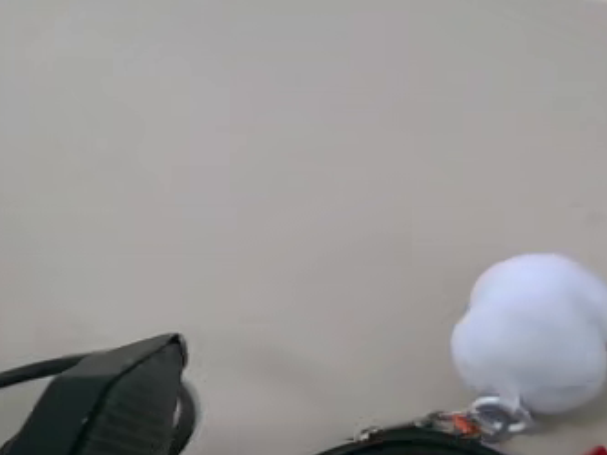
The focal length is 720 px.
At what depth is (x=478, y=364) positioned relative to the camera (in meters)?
0.26

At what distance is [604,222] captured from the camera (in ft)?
1.06

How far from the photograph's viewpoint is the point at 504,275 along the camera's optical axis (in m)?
0.27

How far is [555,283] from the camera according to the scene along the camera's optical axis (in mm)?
261

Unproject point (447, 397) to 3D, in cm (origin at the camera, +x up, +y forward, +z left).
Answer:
(-6.6, 27.0, -5.5)

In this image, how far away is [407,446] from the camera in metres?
0.25

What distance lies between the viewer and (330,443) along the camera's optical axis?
270mm

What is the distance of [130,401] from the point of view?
80mm

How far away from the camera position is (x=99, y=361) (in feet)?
0.28

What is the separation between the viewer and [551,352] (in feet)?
0.83
